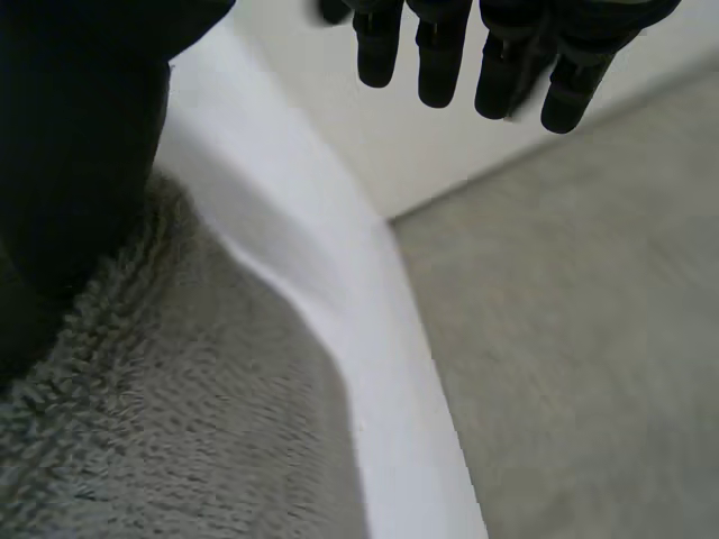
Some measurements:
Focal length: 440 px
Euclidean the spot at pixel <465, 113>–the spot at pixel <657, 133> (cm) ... 34
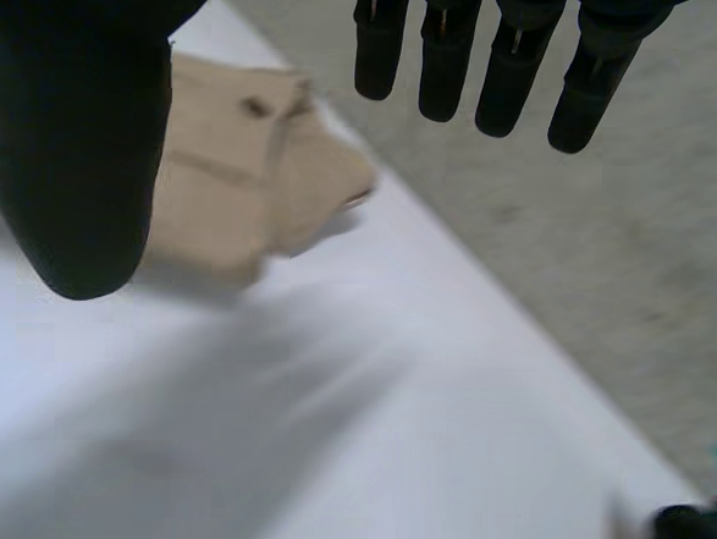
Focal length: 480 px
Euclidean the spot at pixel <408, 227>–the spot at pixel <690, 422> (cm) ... 39
